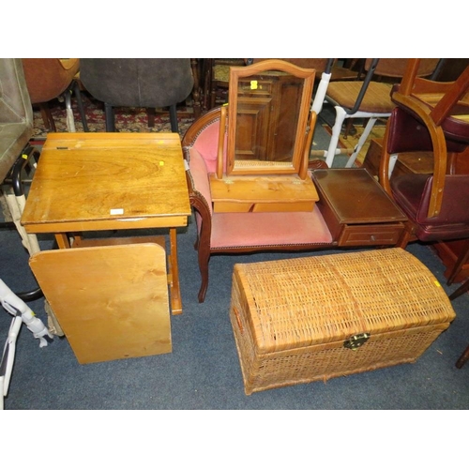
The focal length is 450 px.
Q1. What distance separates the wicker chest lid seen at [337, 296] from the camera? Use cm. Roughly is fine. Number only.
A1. 158

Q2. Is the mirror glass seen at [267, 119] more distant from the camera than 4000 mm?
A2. no

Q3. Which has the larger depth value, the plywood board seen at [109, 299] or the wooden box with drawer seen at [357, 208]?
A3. wooden box with drawer

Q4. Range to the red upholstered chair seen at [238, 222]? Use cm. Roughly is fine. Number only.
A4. 183

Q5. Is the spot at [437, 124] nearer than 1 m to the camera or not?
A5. no

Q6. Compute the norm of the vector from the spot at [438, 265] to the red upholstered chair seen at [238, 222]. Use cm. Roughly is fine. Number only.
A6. 112

